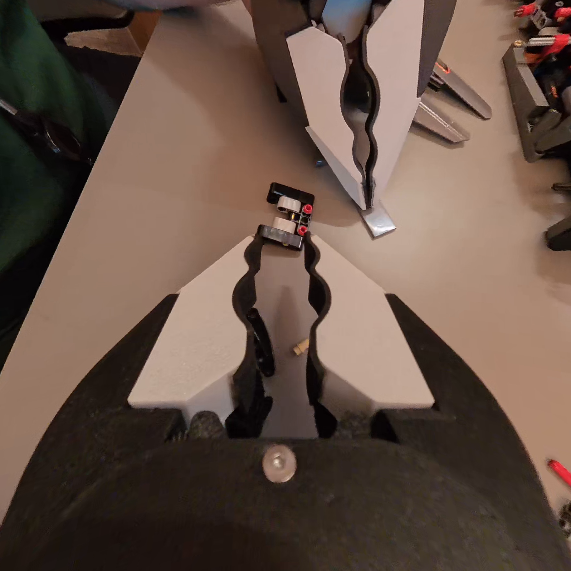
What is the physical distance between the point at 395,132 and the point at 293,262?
94 millimetres

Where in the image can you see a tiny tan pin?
(301, 347)

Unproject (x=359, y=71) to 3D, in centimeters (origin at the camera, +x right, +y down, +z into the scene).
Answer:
(5.3, -15.5, 19.6)

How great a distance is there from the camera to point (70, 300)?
19.0 cm

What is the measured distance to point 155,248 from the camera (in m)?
0.20

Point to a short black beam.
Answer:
(260, 341)

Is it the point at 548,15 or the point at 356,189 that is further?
the point at 548,15

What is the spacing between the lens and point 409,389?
2.69 inches

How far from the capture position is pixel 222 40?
0.24m

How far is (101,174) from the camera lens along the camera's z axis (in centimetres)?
21.5

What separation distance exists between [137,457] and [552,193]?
0.850ft

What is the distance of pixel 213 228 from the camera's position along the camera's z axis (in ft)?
0.65

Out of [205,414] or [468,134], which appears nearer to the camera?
[205,414]

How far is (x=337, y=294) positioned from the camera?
0.09m

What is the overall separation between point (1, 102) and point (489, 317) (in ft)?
1.05

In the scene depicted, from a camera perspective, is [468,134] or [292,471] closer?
[292,471]

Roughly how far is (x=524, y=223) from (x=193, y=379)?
21.8 centimetres

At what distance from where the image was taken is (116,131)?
22.5 cm

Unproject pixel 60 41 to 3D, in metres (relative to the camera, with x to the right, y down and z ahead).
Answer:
(-0.311, -0.338, 0.369)
